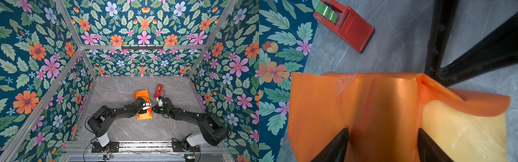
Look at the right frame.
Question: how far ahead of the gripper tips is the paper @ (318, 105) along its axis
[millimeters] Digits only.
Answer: 39

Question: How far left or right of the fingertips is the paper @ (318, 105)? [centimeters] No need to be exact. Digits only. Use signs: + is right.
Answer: -9

